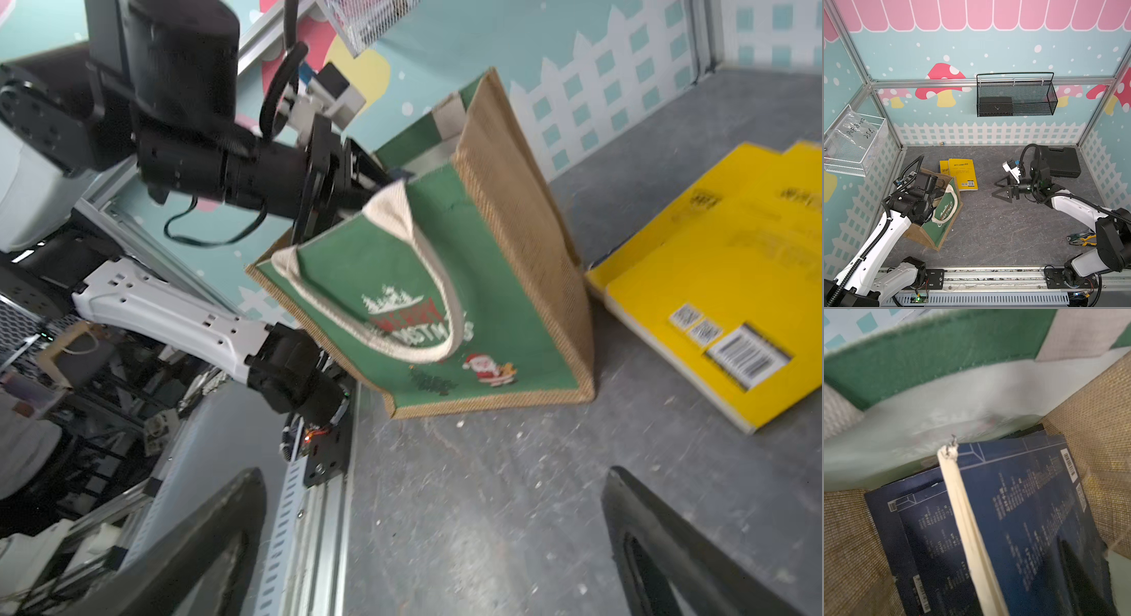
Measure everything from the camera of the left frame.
Quick check: fingertips to the handle at (x=437, y=275), along the approach axis, how far?
~164 millimetres.
